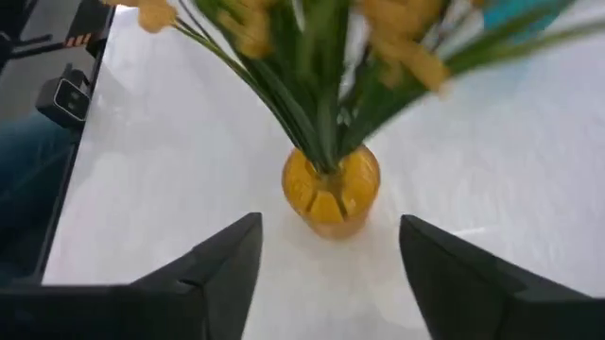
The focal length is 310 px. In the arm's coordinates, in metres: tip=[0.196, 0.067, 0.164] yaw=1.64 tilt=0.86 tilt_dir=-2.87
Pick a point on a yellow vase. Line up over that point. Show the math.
Yellow vase: pixel (331, 198)
Going straight down, the gripper lands at: (360, 284)
Gap right in the picture: about -0.011 m
Gap up in the picture: about 0.042 m
Picture right, in the arm's axes = (cos(yaw), sin(yaw)) = (cos(1.64), sin(1.64)) = (-0.069, 0.998)
Picture up, in the arm's axes = (-sin(yaw), cos(yaw)) = (-0.998, -0.069)
Move = gap right * picture right + gap up * picture up = -0.011 * (-0.069, 0.998) + 0.042 * (-0.998, -0.069) = (-0.041, -0.014) m
Goal = tip + move = (0.196, 0.067) + (-0.041, -0.014) = (0.155, 0.053) m
Distance to move = sqrt((-0.041)^2 + (-0.014)^2) = 0.043 m
Lined up before the move (within 0.02 m)? 0.043 >= 0.02, so no
